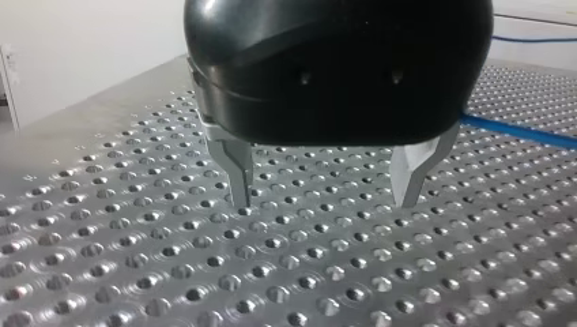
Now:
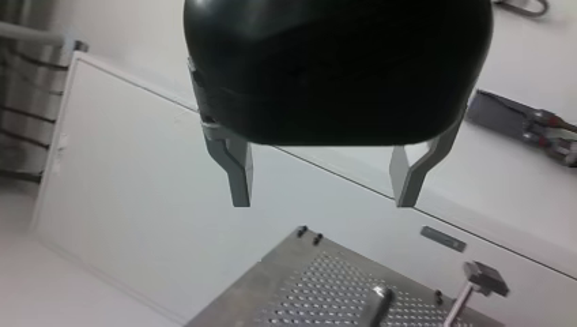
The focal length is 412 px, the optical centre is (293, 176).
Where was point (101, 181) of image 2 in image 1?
[61, 76]
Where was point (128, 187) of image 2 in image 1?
[89, 73]
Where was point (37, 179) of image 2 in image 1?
[4, 101]
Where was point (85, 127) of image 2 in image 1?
[21, 24]
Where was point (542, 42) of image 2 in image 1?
out of view
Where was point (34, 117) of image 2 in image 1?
out of view
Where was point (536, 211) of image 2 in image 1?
out of view
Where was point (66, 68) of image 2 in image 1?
out of view
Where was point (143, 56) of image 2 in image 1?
out of view
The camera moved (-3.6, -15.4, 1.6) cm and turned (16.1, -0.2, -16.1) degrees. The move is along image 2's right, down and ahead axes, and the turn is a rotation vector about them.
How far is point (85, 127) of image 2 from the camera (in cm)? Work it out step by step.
Match in image 1: (21, 24)
Lens distortion: small
With the camera's turn undone = (21, 24) rotated by (-16.1, 0.2, 16.1) degrees = (78, 83)
Disparity in y = 83 − 127 = -44 px
Pixels from centre = 83 − 176 = -93 px
Depth = (focal length × move down − pixels from centre × move ahead) / disparity = (412 × (-15.4) − (-93) × 1.6) / (-44) = (-6344.8 − (-148.8)) / (-44) = -6196 / (-44) = 140.8 cm
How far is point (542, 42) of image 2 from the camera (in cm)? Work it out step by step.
Match in image 1: out of view, so can't triangulate
Depth by eye ≈ 123.9 cm
